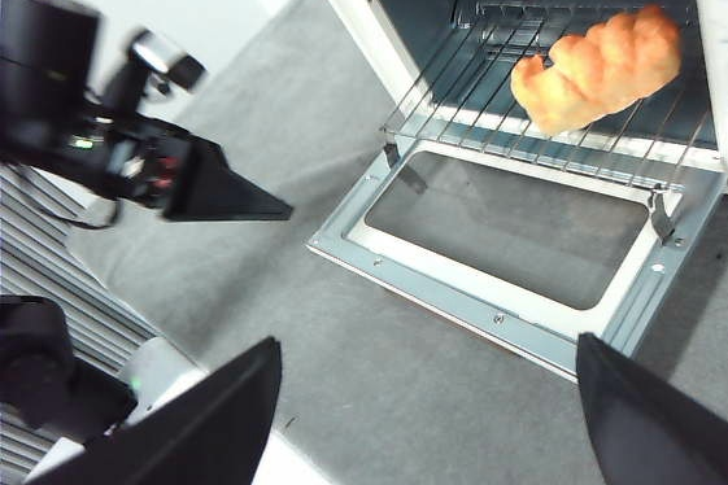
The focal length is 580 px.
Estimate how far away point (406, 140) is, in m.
0.592
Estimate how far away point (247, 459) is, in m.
0.104
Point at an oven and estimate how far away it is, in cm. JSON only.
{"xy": [535, 237], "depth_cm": 46.0}
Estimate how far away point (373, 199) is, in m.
0.541
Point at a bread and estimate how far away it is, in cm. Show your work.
Position in the image: (610, 66)
Edges: (585, 37), (617, 111)
Size in pixels = √((617 − 585)² + (111 − 37)²) = 81 px
True size ≈ 5.2 cm
Depth = focal length × true size / size in pixels = 580 × 5.2 / 81 = 37.2 cm
